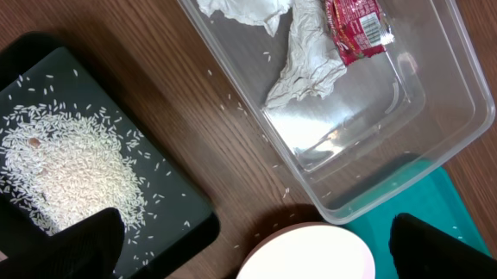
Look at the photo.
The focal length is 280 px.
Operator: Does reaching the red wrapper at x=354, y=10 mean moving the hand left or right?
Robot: right
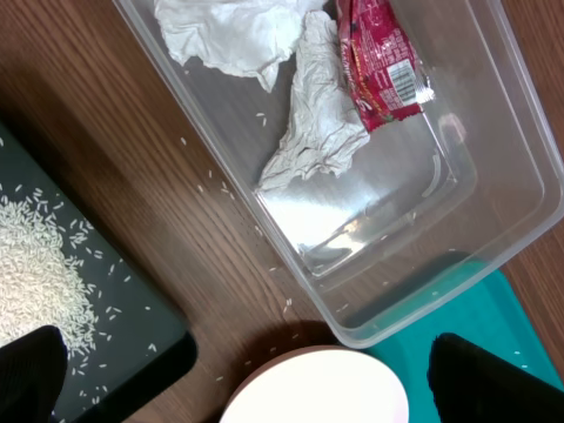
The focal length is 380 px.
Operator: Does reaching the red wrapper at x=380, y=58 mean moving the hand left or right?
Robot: right
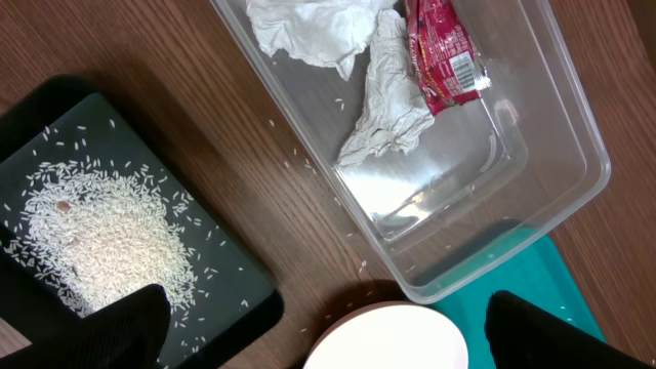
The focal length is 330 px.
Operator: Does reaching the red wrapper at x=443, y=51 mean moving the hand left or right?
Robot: right
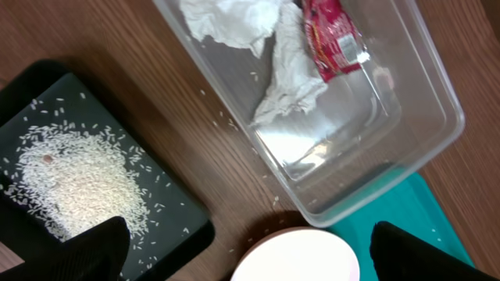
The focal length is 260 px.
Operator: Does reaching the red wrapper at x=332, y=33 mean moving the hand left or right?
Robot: right
